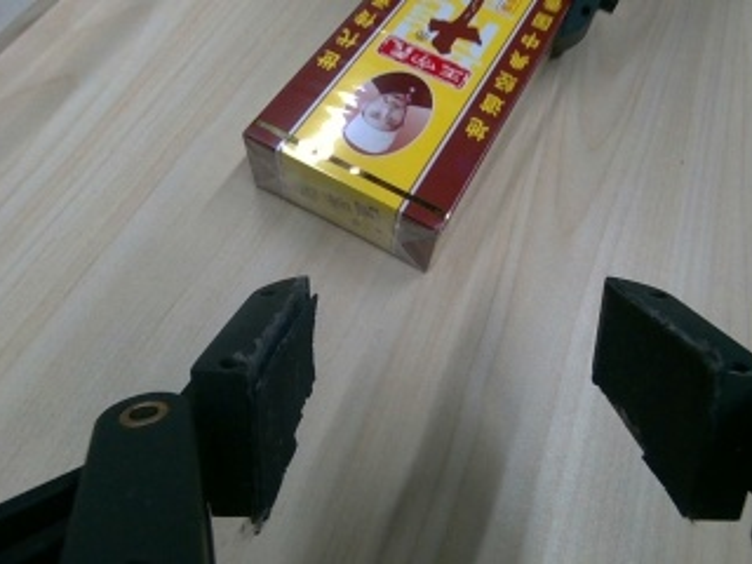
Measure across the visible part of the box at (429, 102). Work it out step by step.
Real span ~ 5.8 cm
Edges: (324, 43), (492, 137)
Span in pixels = sqrt((492 - 324)**2 + (137 - 43)**2) = 193 px
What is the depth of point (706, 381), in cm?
6.8
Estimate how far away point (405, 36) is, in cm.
15.8
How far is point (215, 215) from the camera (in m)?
0.149
